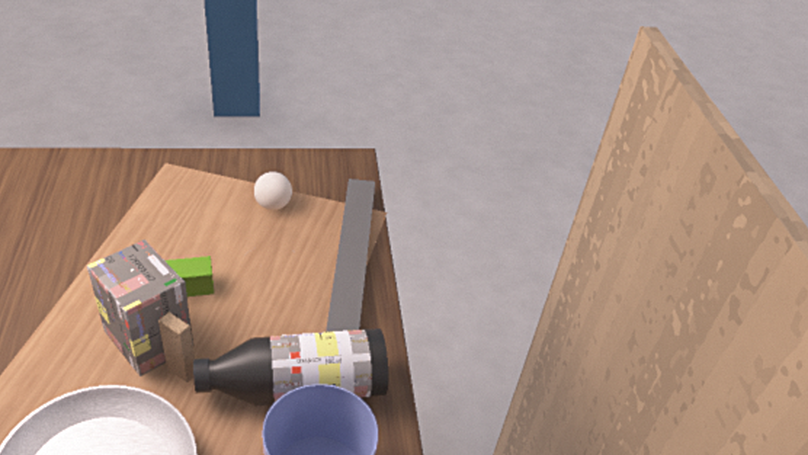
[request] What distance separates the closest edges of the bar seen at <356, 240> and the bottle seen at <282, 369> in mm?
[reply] 17
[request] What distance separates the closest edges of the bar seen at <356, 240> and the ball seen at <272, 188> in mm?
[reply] 61
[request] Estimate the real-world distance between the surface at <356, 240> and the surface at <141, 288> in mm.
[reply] 254
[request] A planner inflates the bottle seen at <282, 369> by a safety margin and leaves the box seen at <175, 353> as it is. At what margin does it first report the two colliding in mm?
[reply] 7
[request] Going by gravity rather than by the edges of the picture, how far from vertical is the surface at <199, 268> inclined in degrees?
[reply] 88
